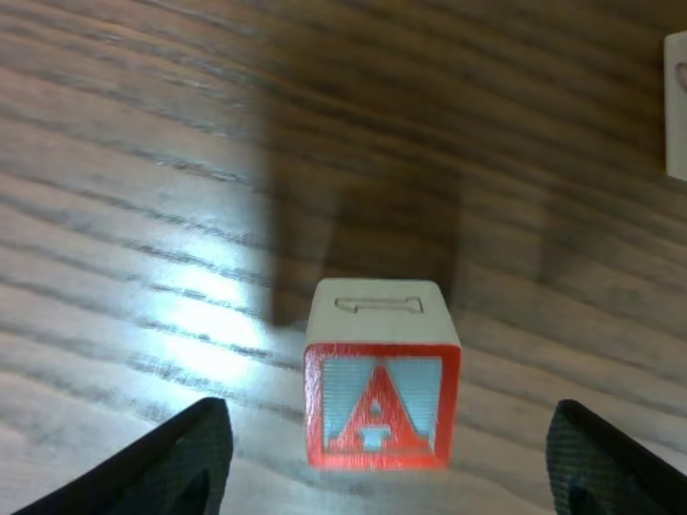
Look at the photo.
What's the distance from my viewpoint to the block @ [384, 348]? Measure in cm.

Roughly 8.6 cm from the viewpoint.

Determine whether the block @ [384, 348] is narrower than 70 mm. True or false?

true

